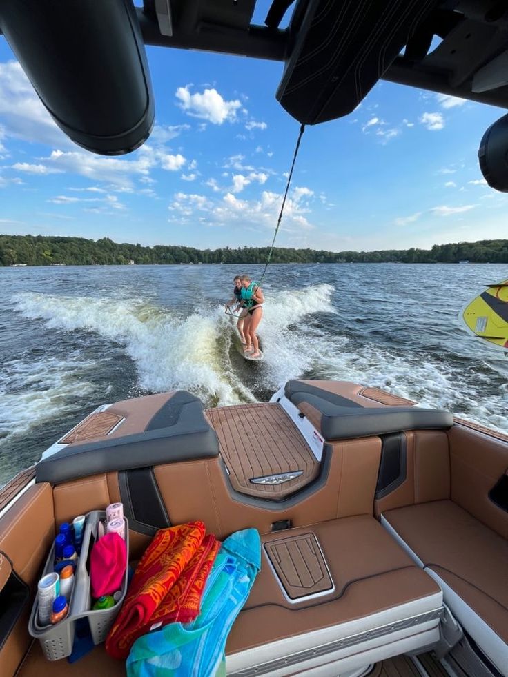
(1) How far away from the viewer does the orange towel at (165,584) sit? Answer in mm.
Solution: Around 909mm.
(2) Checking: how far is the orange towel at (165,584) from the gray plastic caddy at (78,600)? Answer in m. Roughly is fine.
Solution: Around 0.19m.
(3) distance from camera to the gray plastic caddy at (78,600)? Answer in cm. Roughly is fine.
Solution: Around 85cm.
